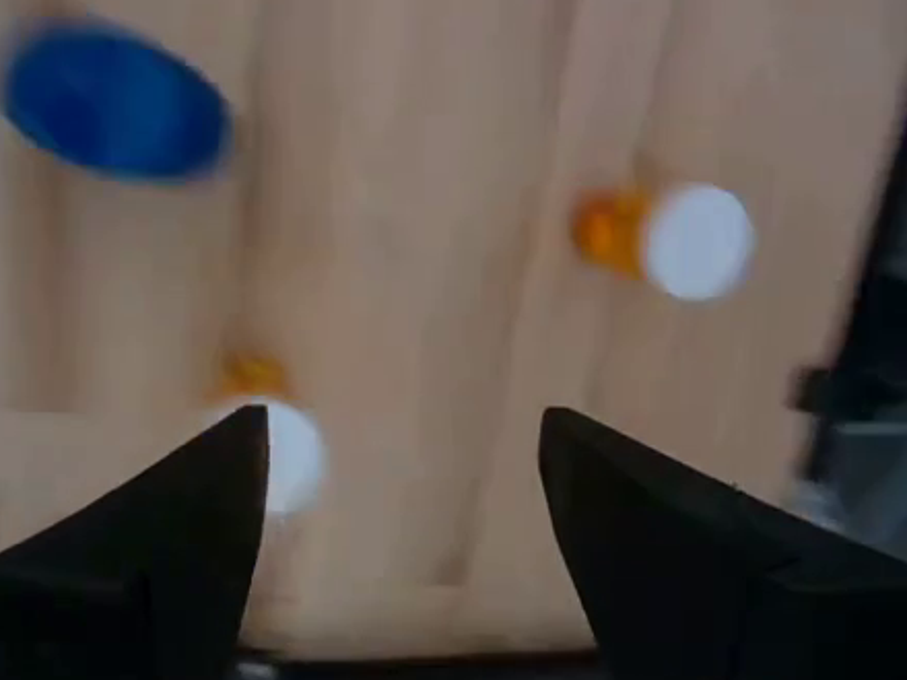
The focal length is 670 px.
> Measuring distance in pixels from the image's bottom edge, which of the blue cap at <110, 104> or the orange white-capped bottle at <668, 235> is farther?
the blue cap
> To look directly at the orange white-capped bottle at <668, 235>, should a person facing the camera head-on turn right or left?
left
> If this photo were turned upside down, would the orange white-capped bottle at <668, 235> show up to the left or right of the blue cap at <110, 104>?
left
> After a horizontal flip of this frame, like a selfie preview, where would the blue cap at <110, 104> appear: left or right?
right
